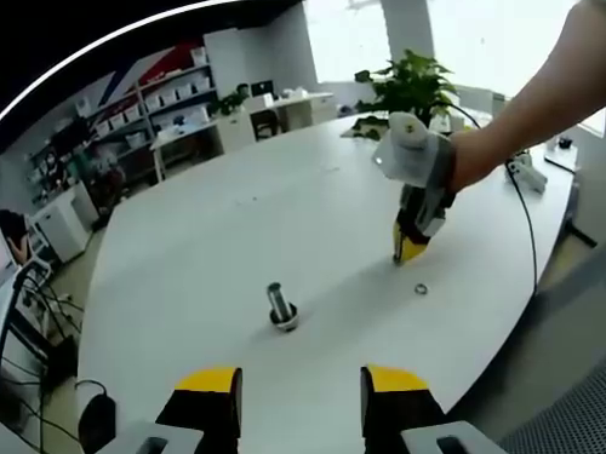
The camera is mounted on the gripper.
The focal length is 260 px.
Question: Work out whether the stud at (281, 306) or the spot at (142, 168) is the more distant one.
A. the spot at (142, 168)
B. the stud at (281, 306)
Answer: A

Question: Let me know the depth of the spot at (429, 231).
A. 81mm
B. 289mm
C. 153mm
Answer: B

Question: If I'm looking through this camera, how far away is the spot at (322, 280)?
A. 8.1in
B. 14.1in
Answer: B

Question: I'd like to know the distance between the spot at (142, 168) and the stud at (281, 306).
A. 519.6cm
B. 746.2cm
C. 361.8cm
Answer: A

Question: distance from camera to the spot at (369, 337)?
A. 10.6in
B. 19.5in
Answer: A

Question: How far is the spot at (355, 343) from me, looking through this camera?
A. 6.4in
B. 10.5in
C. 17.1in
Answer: B

